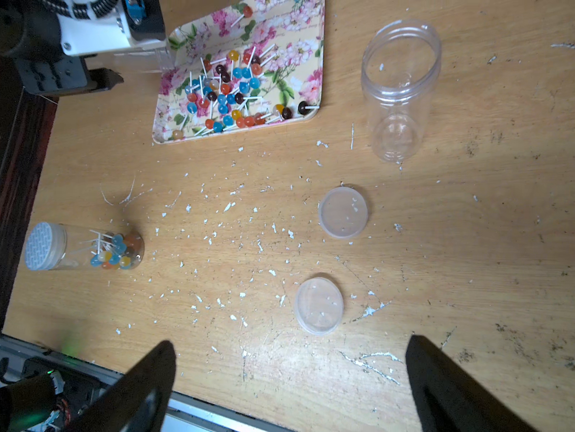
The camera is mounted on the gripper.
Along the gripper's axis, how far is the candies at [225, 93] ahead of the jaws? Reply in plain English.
Only counting the approach direction, the candies at [225, 93] is forward of the fingertip plane by 35.1 centimetres.
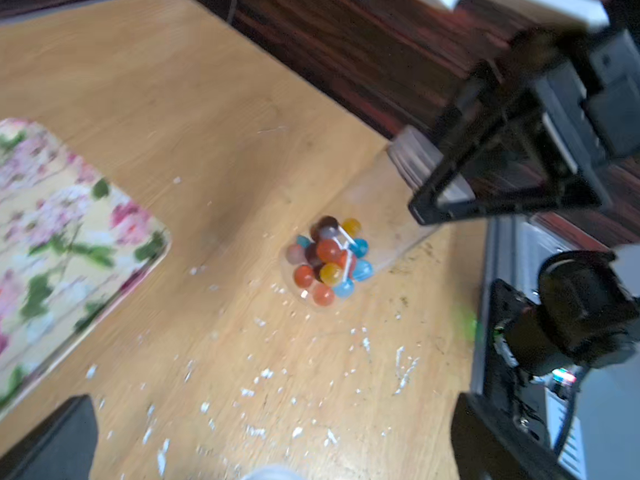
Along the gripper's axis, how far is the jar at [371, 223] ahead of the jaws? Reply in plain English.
Only counting the approach direction, the jar at [371, 223] is forward of the fingertip plane by 13.7 centimetres.
